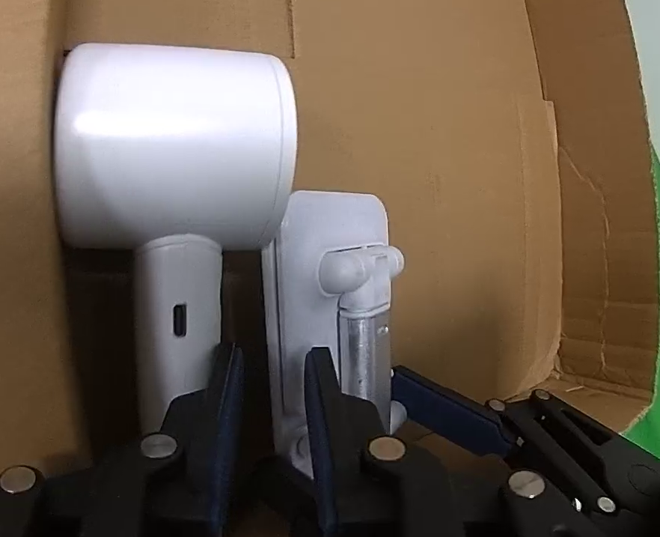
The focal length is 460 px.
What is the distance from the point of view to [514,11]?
23.0 cm

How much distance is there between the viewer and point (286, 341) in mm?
129

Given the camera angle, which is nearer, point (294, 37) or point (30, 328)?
point (30, 328)

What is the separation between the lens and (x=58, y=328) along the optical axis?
81 millimetres

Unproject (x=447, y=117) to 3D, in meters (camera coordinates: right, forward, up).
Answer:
(0.056, 0.201, 0.069)

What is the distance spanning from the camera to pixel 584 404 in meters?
0.215

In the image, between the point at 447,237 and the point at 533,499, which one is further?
the point at 447,237

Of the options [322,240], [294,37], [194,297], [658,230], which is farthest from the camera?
[658,230]

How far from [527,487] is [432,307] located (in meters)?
0.130

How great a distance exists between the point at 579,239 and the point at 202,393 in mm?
226

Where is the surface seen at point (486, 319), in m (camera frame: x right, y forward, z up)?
(0.078, 0.218, -0.026)

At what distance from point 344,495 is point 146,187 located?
77 millimetres

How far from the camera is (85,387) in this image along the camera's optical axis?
4.97 inches

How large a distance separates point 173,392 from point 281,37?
0.132 m

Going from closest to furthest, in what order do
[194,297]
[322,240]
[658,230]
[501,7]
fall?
[194,297] → [322,240] → [658,230] → [501,7]

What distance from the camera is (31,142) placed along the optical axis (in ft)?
0.231

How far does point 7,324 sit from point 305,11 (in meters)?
0.155

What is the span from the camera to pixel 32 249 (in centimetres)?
7.5

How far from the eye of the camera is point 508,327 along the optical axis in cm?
22.8

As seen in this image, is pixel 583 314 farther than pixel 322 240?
Yes

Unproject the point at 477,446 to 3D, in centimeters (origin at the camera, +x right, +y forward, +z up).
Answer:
(5.1, 14.3, -6.1)

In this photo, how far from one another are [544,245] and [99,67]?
0.765ft

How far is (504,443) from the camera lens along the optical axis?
5.29 inches
